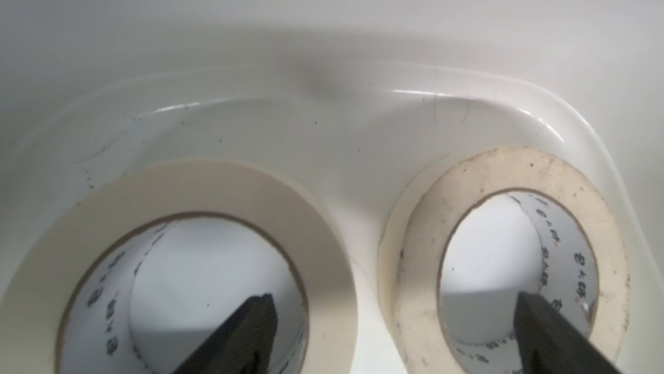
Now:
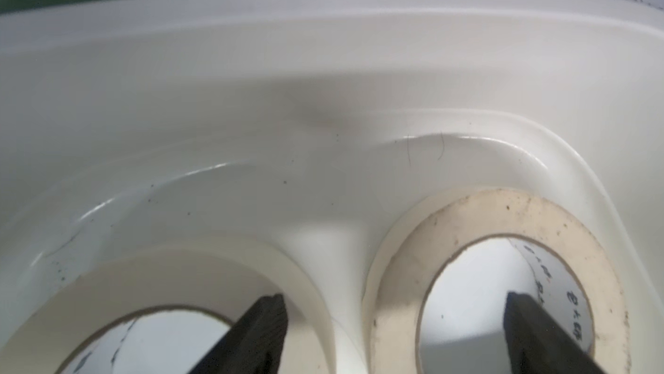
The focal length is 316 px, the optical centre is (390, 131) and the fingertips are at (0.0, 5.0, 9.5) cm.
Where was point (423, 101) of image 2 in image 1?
[456, 58]
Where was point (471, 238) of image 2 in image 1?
[496, 189]
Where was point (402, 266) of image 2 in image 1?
[431, 205]
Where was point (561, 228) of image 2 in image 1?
[577, 191]
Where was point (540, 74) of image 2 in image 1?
[578, 38]
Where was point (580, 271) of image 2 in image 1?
[591, 232]
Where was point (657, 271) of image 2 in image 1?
[657, 245]
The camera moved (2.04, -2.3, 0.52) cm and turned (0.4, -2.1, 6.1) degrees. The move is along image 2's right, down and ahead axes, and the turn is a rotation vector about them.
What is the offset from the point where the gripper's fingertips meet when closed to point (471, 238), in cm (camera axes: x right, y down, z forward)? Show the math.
Same point in image 1: (496, 189)
Lens distortion: small
Corrected for the turn = (496, 189) rotated by (-0.4, 2.1, -6.1) degrees = (515, 180)
Shift in y = 180 - 238 = -58 px
Pixels from centre = 180 - 131 = 49 px
Depth = (focal length * move down - pixels from centre * move ahead) / shift = (316 * (-2.3) - 49 * 0.52) / (-58) = (-726.8 - 25.48) / (-58) = -752.28 / (-58) = 13.0 cm
Right of the camera: about 3.3 cm
Down from the camera: about 4.1 cm
Offset = (right, down, depth) - fingertips = (3.3, 4.1, 13.0) - (0.0, 5.0, 9.5) = (3.3, -0.9, 3.5) cm
If I closed now, would that point be between the fingertips? no
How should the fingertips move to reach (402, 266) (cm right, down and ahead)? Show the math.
Same point in image 1: (431, 205)
Lens distortion: small
Corrected for the turn = (431, 205) rotated by (-0.4, 2.1, -6.1) degrees = (451, 202)
Shift in y = 202 - 266 = -64 px
Pixels from centre = 202 - 131 = 71 px
Depth = (focal length * move down - pixels from centre * move ahead) / shift = (316 * (-2.3) - 71 * 0.52) / (-64) = (-726.8 - 36.92) / (-64) = -763.72 / (-64) = 11.9 cm
Right of the camera: about 0.4 cm
Down from the camera: about 4.8 cm
Offset = (right, down, depth) - fingertips = (0.4, 4.8, 11.9) - (0.0, 5.0, 9.5) = (0.4, -0.2, 2.4) cm
If I closed now, would that point be between the fingertips? no
